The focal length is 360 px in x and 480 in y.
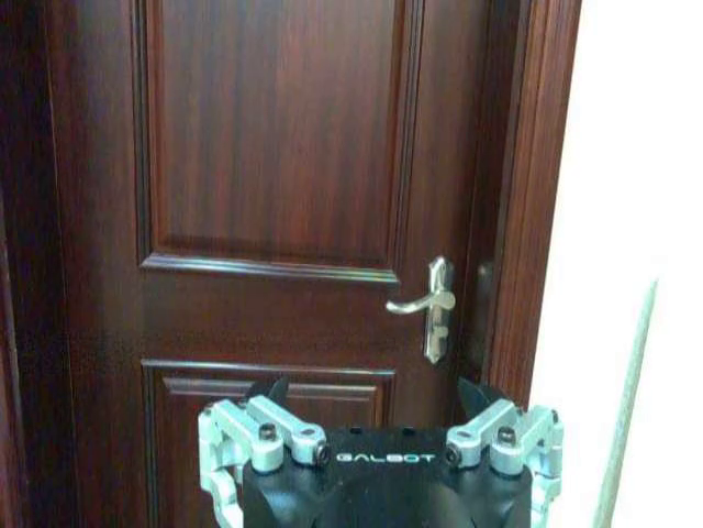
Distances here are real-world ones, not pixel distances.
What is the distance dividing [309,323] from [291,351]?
2.17 inches

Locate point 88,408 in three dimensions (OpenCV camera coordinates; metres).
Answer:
(-0.529, 0.207, 0.700)

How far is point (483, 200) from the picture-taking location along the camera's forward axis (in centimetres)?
63.1

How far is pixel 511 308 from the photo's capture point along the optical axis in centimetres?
58.5

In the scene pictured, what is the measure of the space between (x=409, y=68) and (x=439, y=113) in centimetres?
8.2

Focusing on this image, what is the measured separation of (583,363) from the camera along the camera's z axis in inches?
26.89

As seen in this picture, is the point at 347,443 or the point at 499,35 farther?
the point at 499,35

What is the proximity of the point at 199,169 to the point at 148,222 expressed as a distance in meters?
0.120

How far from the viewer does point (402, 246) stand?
0.691m

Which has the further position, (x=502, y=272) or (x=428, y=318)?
(x=428, y=318)

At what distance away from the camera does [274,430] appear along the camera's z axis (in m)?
0.147

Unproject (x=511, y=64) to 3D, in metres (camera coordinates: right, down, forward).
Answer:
(0.244, -0.241, 0.562)

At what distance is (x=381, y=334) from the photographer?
0.717 meters

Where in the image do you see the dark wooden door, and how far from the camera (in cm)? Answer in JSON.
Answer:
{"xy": [275, 166], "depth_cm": 65.7}

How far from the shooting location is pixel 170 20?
1.985 feet

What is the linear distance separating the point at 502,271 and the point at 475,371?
0.151 metres

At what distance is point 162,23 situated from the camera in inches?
23.81
